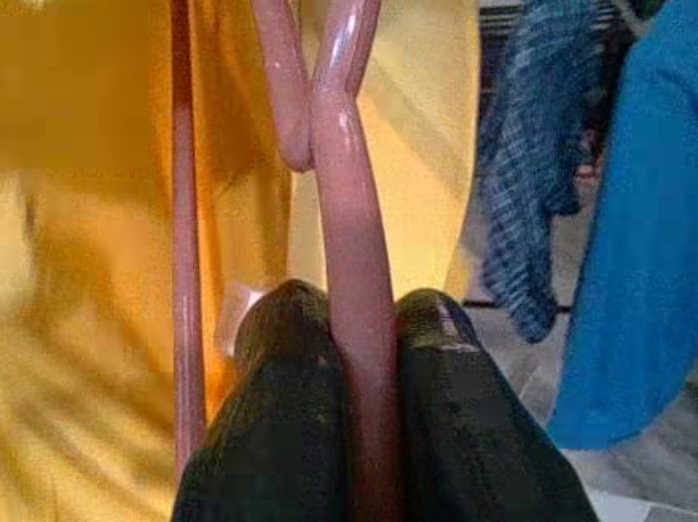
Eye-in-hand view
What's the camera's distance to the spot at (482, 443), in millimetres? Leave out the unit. 62
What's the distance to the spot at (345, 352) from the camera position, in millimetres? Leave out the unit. 76
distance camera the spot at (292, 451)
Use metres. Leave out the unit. 0.058
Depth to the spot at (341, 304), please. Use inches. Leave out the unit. 3.1
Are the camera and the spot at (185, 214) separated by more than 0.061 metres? yes
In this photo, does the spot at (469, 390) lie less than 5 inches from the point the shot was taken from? yes
